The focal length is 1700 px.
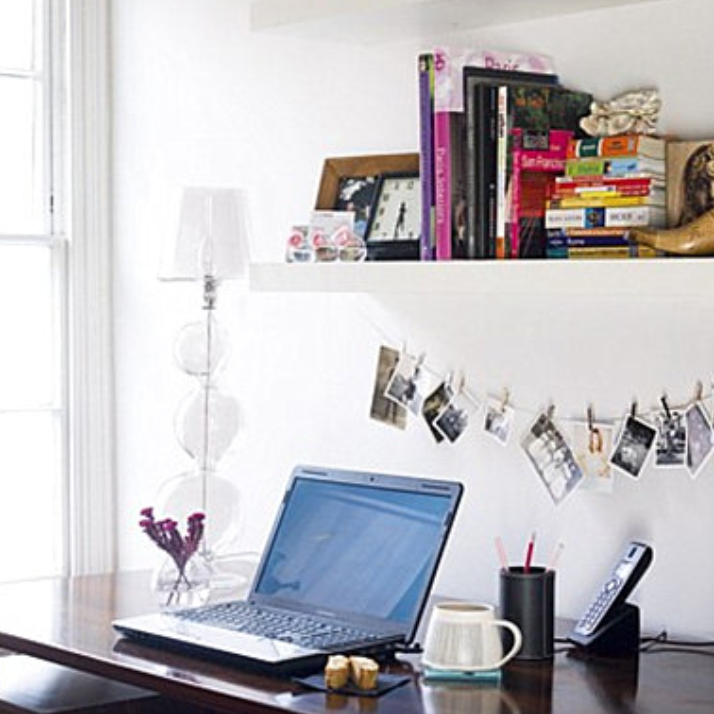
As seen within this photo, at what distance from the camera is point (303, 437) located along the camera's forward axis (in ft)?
10.7

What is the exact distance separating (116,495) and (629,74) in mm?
1670

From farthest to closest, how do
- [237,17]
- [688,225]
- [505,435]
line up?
[237,17], [505,435], [688,225]

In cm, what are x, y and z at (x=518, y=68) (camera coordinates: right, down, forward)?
(25, -44, 262)

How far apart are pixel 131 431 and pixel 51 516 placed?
26 cm

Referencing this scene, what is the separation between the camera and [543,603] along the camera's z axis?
2.37 meters

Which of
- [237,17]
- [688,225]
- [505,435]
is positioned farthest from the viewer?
[237,17]

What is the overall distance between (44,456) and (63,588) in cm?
72

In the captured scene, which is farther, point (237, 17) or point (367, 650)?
point (237, 17)

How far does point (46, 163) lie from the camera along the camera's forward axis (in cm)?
370

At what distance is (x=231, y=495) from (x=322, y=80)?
2.60 ft

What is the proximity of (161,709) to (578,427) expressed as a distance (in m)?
0.83

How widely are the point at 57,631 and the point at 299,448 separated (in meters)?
0.76

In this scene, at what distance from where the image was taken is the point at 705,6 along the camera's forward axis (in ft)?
8.19

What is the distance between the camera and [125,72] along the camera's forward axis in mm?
3689

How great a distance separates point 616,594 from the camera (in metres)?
2.41

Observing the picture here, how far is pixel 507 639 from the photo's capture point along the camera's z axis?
2423mm

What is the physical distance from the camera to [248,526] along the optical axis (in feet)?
11.1

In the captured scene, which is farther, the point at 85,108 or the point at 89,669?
the point at 85,108

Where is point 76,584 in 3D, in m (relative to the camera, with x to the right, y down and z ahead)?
(-0.51, 0.41, 3.09)

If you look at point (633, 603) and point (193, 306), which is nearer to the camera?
point (633, 603)

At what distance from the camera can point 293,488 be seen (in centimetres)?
277

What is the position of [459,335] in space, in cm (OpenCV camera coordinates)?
(18, -4, 290)
